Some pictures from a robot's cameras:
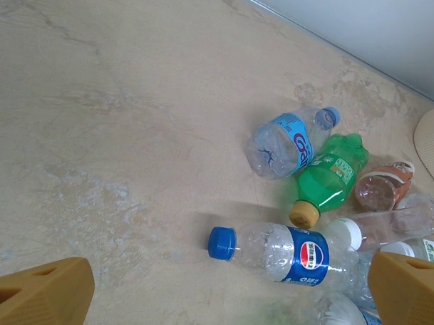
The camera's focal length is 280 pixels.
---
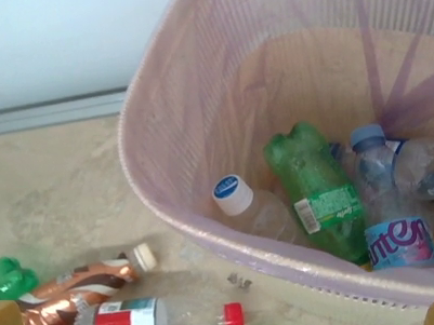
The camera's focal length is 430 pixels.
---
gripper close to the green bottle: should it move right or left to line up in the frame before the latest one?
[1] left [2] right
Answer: 2
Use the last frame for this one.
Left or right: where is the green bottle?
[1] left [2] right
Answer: 2
